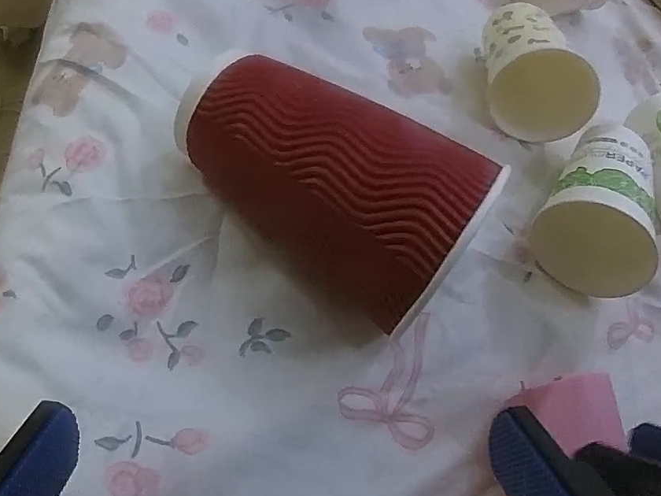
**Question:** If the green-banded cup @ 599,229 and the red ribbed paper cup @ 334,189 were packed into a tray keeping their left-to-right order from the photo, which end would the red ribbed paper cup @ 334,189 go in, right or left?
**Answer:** left

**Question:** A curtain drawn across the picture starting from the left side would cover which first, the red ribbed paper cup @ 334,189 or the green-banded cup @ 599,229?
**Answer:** the red ribbed paper cup

